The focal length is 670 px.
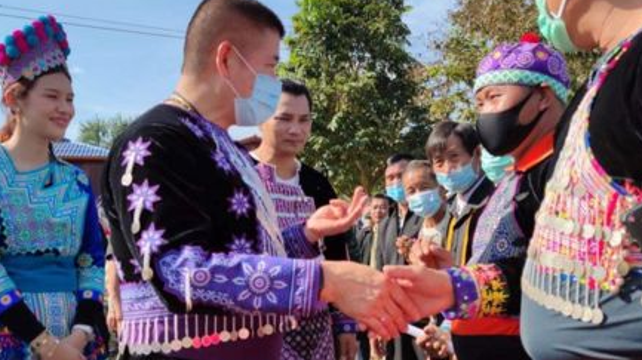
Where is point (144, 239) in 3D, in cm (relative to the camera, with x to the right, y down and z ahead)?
(-50, 17, 189)

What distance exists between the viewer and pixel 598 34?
1638mm

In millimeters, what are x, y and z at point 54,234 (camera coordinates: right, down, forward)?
(-1201, 246, 2983)

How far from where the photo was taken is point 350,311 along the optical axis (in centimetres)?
188

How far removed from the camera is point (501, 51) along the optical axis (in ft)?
10.6

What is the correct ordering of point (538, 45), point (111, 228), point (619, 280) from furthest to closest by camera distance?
point (538, 45) → point (111, 228) → point (619, 280)

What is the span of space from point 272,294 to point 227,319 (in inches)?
13.7

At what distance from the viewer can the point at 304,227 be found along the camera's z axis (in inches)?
110

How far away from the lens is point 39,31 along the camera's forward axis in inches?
122

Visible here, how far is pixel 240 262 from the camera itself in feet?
6.02

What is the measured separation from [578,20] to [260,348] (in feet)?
4.48

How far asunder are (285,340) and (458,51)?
11985 mm

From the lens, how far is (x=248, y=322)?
6.97ft

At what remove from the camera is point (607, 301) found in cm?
146

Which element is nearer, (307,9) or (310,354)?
(310,354)

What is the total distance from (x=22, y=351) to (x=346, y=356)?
64.7 inches

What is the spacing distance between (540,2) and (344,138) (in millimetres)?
18039

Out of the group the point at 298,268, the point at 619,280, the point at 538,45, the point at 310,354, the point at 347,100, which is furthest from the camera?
the point at 347,100

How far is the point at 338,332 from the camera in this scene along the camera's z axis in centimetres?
360

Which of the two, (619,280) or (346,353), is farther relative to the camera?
(346,353)

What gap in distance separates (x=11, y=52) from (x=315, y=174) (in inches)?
76.1

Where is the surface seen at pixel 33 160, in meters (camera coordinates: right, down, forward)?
(-1.35, -0.09, 3.09)

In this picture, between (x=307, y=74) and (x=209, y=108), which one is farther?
(x=307, y=74)
